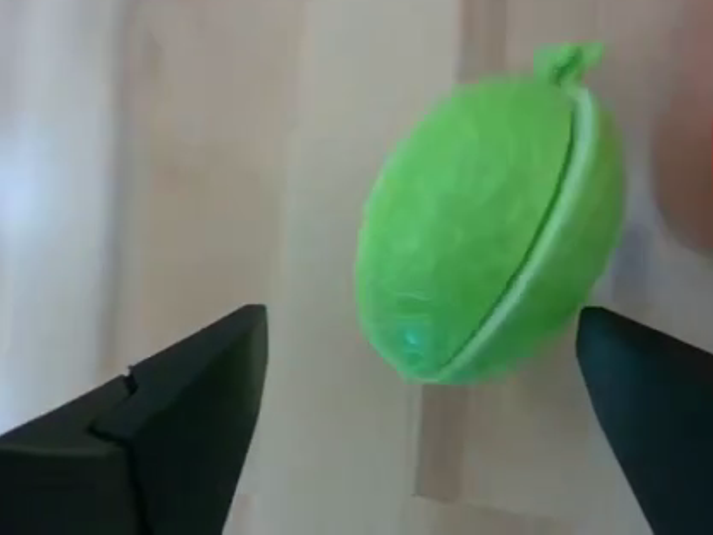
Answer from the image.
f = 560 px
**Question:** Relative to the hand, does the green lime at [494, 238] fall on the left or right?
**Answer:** right

